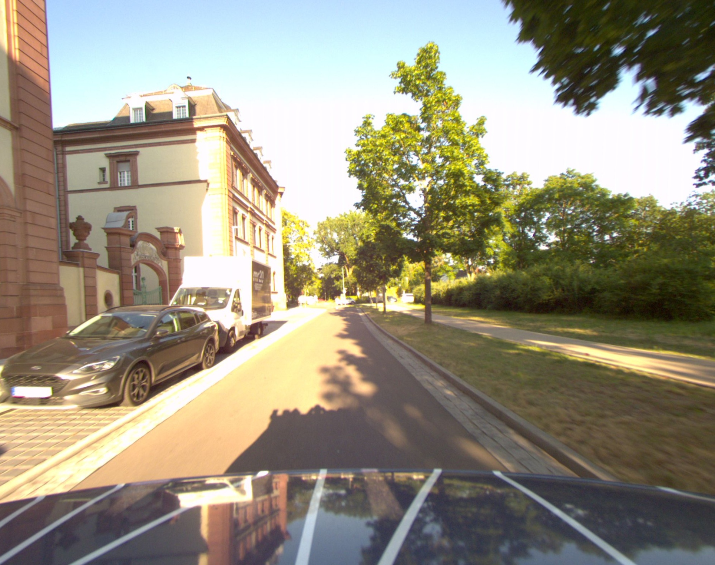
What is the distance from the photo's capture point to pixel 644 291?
467 inches

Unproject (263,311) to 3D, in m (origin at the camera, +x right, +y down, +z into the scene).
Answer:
(-3.83, 1.18, 13.07)

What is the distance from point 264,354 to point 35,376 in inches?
242

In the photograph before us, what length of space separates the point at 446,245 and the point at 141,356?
11150 mm

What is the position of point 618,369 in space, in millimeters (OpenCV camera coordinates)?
(4823, 1644, 6801)

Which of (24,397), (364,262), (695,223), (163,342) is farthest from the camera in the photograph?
(695,223)

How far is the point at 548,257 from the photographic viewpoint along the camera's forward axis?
5985 centimetres

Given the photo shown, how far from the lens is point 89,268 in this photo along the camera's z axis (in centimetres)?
1177

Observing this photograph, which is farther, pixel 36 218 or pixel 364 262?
pixel 364 262

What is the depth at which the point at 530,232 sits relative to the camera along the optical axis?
207 ft

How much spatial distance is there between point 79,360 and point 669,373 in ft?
31.2

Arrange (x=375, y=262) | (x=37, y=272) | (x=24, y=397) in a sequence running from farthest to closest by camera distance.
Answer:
(x=375, y=262)
(x=37, y=272)
(x=24, y=397)

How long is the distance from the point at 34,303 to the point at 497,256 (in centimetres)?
6962

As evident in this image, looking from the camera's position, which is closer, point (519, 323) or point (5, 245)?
point (5, 245)

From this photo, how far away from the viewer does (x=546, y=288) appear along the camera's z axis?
1624 centimetres

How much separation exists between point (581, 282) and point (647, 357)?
8.33 meters

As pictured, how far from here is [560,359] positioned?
7888mm

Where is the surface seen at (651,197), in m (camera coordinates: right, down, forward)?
(44.64, -12.79, 57.91)

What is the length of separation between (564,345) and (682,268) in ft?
16.0

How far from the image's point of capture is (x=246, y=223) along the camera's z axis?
30066mm

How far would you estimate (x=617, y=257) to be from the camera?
181 ft

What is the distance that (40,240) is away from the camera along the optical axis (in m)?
9.48
